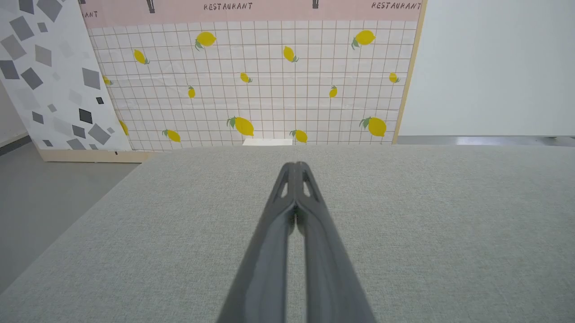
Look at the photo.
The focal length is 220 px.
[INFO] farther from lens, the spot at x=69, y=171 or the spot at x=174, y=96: The spot at x=69, y=171
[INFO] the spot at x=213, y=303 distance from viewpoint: 20.0 cm
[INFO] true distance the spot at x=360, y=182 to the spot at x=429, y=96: 99.3 cm
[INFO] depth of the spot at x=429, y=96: 107.0 cm
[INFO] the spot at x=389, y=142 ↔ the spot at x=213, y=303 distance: 95.3 cm
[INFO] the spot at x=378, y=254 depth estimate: 23.2 cm
